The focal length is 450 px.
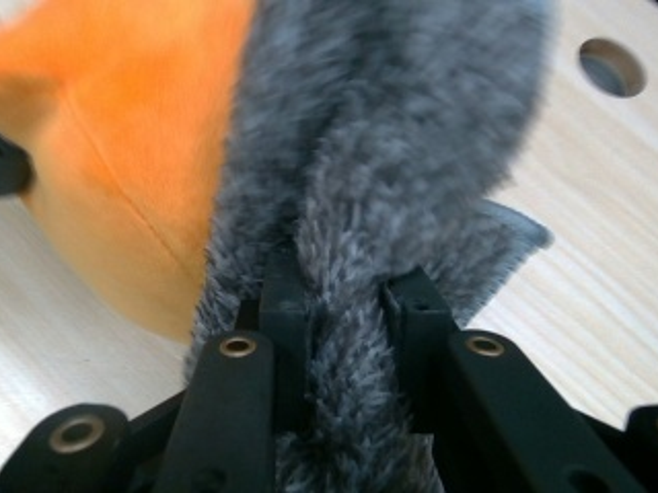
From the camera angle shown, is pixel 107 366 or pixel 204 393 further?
pixel 107 366

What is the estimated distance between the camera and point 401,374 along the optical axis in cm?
7.9

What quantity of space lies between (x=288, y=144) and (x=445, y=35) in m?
0.03

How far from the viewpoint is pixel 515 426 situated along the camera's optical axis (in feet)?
0.18

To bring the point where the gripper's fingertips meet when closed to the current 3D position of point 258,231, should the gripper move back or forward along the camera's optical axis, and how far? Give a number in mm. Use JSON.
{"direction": "back", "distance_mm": 21}

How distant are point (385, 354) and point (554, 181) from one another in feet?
0.77

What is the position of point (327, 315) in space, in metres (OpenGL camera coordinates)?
(0.000, -0.013, -0.082)

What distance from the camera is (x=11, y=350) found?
17.8 cm

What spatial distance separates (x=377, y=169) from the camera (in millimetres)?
82

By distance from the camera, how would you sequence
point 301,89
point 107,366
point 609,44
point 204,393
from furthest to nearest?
1. point 609,44
2. point 107,366
3. point 301,89
4. point 204,393

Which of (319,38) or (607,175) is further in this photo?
(607,175)

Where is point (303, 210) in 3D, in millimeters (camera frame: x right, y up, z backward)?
(-5, 7, -89)

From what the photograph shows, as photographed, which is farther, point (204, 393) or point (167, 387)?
point (167, 387)

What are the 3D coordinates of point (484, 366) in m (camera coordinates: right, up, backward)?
(0.022, -0.018, -0.067)

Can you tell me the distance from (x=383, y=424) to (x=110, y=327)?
0.506ft

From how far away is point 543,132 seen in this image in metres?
0.28

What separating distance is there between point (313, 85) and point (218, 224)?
33 millimetres

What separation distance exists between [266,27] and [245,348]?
0.06 metres

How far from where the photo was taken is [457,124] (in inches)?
3.16

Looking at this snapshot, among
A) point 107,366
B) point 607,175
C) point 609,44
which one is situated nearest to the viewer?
point 107,366

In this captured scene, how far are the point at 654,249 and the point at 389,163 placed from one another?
0.26 meters

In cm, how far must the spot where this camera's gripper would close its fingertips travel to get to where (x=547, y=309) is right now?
17.5

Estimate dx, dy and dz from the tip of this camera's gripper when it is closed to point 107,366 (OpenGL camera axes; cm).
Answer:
(-9.6, -4.3, -7.2)

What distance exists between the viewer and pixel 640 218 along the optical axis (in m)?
0.28

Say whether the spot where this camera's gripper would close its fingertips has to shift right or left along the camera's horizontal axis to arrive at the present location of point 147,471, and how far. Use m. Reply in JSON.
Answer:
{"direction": "left", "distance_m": 0.026}

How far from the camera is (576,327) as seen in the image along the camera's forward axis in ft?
0.80

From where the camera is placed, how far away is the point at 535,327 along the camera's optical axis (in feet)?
0.78
